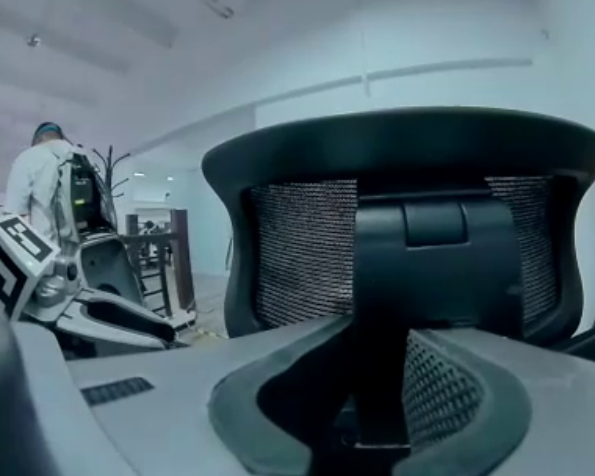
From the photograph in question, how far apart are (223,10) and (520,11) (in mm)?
2916

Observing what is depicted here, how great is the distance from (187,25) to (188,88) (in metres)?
1.094

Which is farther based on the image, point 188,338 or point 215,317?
point 215,317

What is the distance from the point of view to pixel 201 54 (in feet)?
7.705

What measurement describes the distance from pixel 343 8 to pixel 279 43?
0.663 metres

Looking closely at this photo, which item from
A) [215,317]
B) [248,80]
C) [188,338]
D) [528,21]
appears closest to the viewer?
[528,21]

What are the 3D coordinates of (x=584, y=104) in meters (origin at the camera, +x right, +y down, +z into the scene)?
(1.606, -0.741, 0.561)

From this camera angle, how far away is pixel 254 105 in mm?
2014

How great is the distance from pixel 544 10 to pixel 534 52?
14.96 inches

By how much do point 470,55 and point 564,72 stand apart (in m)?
0.685

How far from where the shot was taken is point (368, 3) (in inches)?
52.44

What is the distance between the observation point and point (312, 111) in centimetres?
173.6

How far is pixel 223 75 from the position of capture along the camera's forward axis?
216.9 cm

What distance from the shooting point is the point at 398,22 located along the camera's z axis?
1.241 m

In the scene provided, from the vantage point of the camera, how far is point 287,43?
1.756 metres

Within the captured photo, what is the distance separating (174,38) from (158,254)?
113.18 inches

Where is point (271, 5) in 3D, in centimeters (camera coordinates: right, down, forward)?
(-44.7, -230.9, 181.2)

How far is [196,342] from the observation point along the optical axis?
2400 millimetres

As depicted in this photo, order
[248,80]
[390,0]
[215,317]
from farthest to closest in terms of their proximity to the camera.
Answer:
[215,317] > [248,80] > [390,0]

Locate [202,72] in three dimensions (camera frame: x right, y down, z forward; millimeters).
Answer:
(-1178, -1769, 2333)

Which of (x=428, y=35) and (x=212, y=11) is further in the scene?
(x=212, y=11)

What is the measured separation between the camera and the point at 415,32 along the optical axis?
3.899ft
